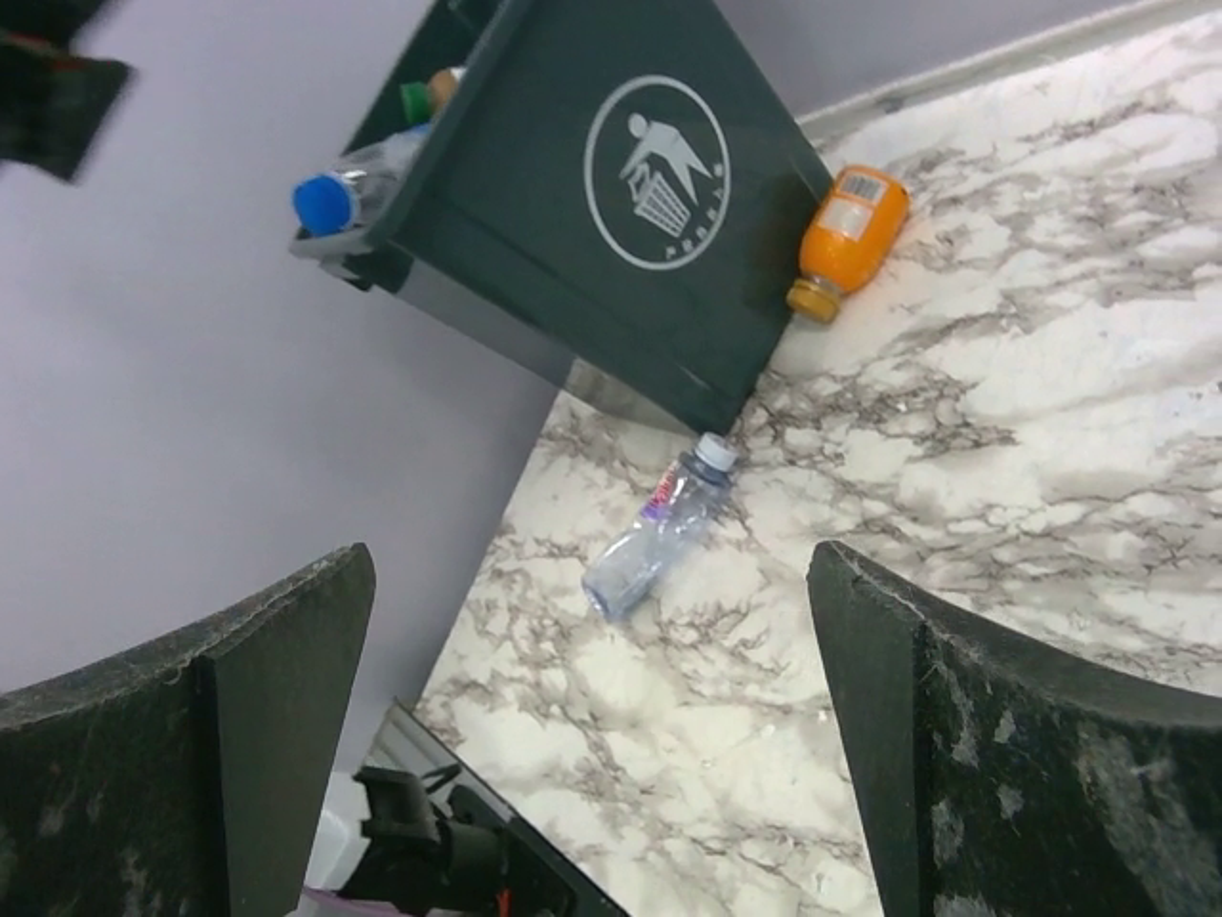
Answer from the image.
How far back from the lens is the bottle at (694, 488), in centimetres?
About 62.3 centimetres from the camera.
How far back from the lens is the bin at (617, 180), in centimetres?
About 51.4 centimetres from the camera.
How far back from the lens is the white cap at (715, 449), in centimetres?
About 60.1 centimetres from the camera.
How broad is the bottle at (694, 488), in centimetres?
4.9 centimetres, roughly.
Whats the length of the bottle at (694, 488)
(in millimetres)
Around 174 millimetres long.
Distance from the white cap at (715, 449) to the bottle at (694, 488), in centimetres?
I'd say 4.1 centimetres.
